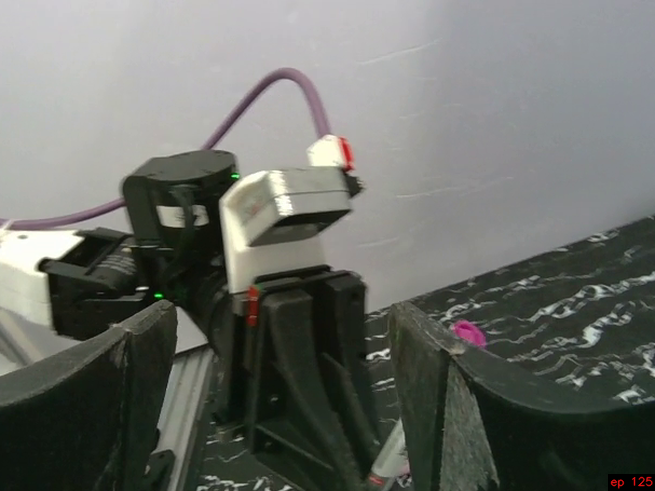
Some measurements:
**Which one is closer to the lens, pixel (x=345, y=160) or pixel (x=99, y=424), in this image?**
pixel (x=99, y=424)

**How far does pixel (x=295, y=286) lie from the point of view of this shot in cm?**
approx. 23.4 centimeters

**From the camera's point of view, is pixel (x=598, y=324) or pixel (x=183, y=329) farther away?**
pixel (x=183, y=329)

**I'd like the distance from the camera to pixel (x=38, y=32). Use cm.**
approx. 55.2 centimeters

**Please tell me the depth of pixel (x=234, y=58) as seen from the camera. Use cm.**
approx. 58.0 centimeters

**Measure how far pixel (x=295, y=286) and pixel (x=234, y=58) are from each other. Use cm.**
approx. 44.0 centimeters

